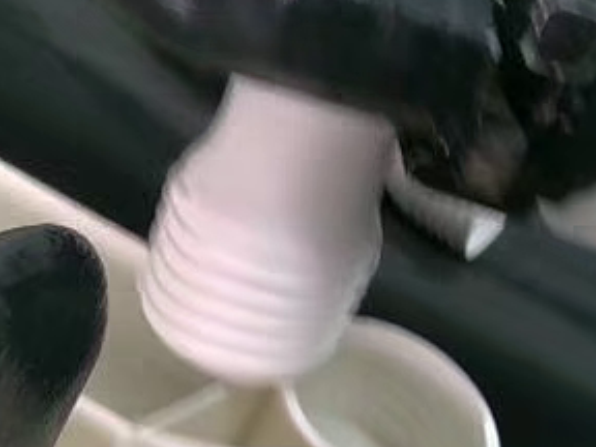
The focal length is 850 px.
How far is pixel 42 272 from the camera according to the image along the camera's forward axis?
0.084 m

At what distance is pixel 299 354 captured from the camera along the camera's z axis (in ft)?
0.542

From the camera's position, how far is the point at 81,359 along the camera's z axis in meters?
0.096

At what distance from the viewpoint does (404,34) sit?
0.116 metres

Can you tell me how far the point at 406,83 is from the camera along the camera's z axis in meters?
0.120

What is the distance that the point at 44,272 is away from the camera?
8.4cm

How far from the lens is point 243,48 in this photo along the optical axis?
117mm
